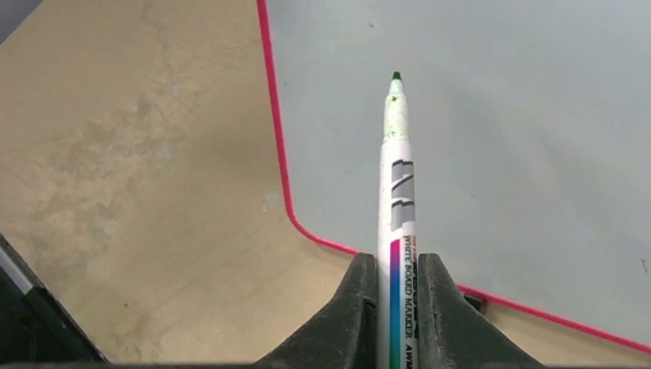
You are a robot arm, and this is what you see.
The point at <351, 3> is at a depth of 28.9 cm.
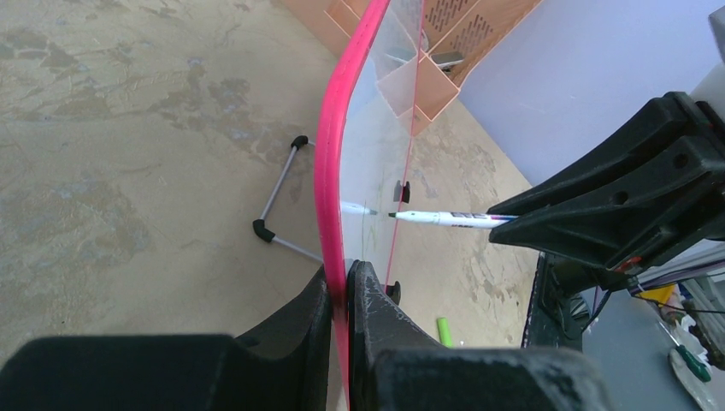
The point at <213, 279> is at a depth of 30.8 cm.
